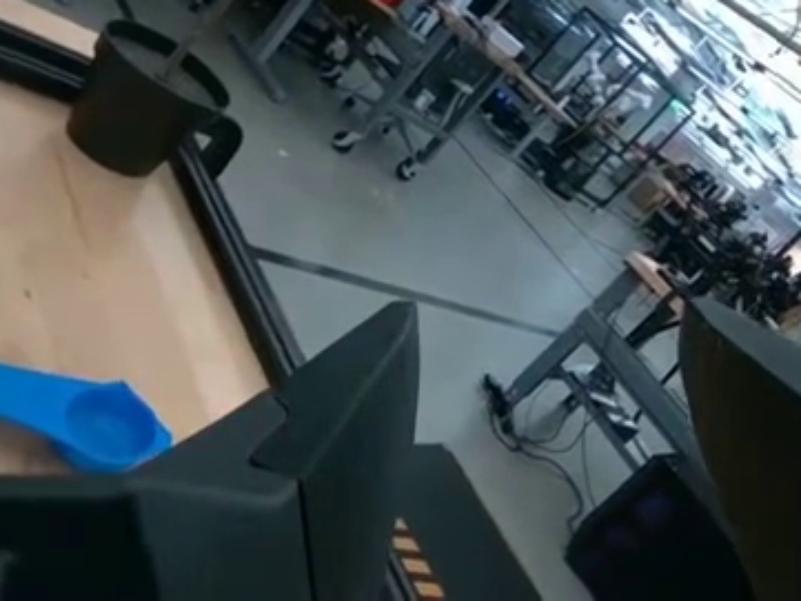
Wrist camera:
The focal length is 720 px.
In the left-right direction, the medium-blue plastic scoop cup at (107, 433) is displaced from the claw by 8.4 inches to the left.
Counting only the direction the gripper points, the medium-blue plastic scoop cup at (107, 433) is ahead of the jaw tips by 8.9 inches.
